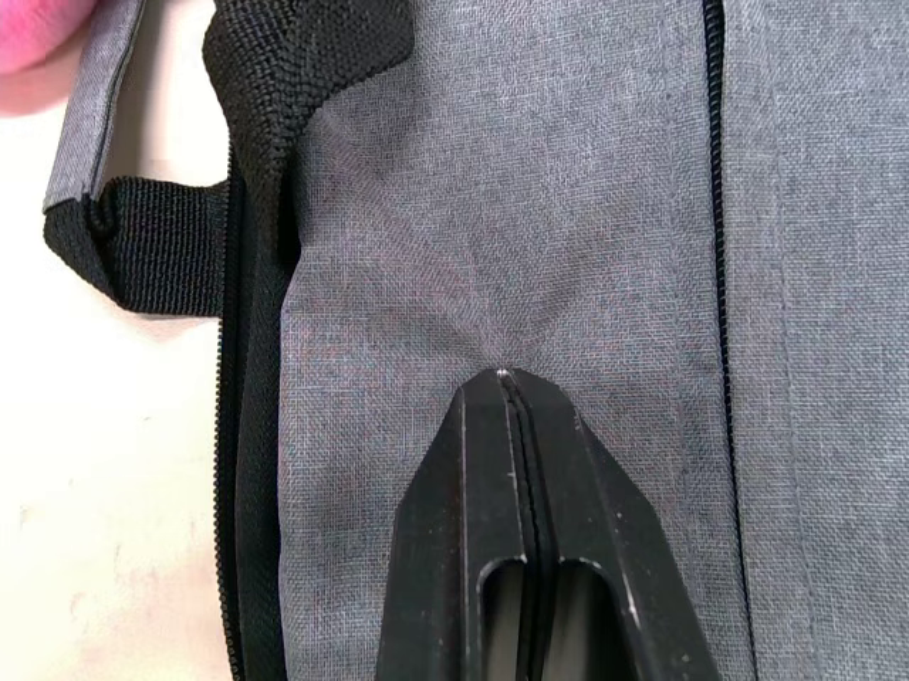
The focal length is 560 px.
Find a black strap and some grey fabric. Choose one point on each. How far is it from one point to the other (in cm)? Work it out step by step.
Black strap: at (147, 244), depth ~ 11.4 cm
Grey fabric: at (77, 173), depth ~ 11.0 cm
Difference across the image ~ 1.8 cm
Depth difference = 11.4 - 11.0 = 0.4 cm
Total distance = sqrt(difference across the image**2 + depth difference**2) = sqrt(1.8**2 + 0.4**2) = 1.8 cm
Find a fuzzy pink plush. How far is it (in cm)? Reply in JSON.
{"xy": [36, 27], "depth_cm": 11.9}
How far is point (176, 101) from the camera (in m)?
0.13
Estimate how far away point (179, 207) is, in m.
0.12
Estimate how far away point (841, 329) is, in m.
0.09
